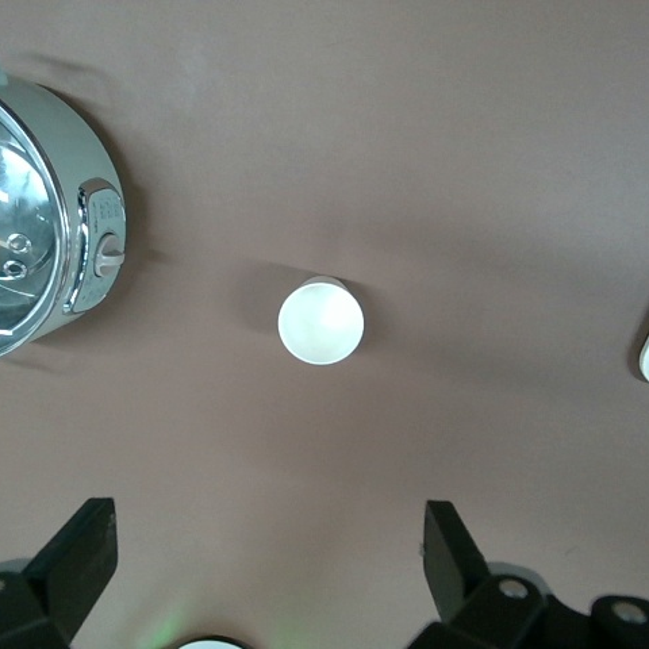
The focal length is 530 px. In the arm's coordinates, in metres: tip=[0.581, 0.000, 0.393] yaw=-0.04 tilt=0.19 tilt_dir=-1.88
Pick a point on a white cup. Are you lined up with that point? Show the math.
White cup: pixel (321, 321)
Going straight down, the gripper lands at: (309, 303)
Gap right in the image ≈ 0.010 m
Gap up in the image ≈ -0.017 m
Image right, in the arm's axes = (cos(yaw), sin(yaw)) = (cos(-0.04), sin(-0.04)) = (0.999, -0.040)
Image up, in the arm's axes = (-sin(yaw), cos(yaw)) = (0.040, 0.999)
Move = gap right × image right + gap up × image up = 0.010 × (0.999, -0.040) + (-0.017) × (0.040, 0.999) = (0.009, -0.017) m
Target = tip + move = (0.581, 0.000) + (0.009, -0.017) = (0.590, -0.017) m
Length of the move = √(0.009² + (-0.017)²) = 0.019 m
Lined up (within 0.02 m)? 0.019 < 0.02, so yes
